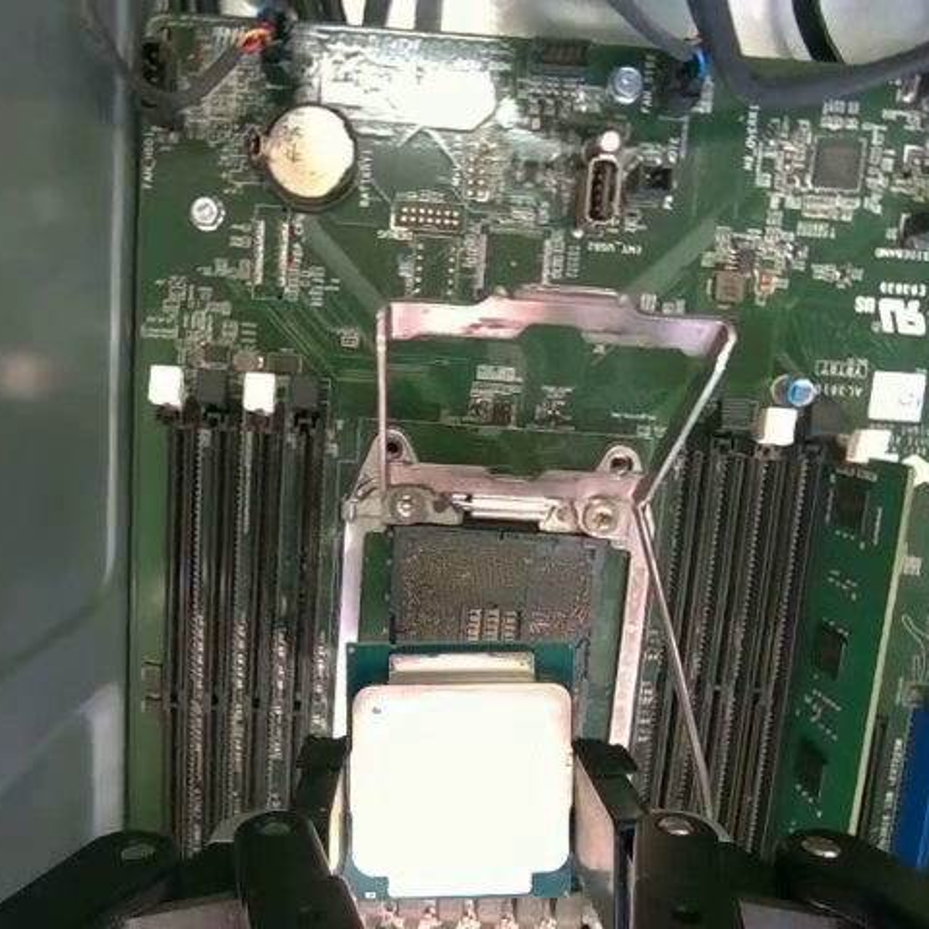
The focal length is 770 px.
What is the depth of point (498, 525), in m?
0.190
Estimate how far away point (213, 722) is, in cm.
19.4
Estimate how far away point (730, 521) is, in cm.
18.8
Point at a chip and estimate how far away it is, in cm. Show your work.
Location: (839, 155)
Opposite edges: (838, 138), (838, 190)
Size in the image = 190 - 138 = 52 px
Physical size: about 1.2 cm
Depth = focal length * physical size / size in the image = 770 * 1.2 / 52 = 17.8 cm
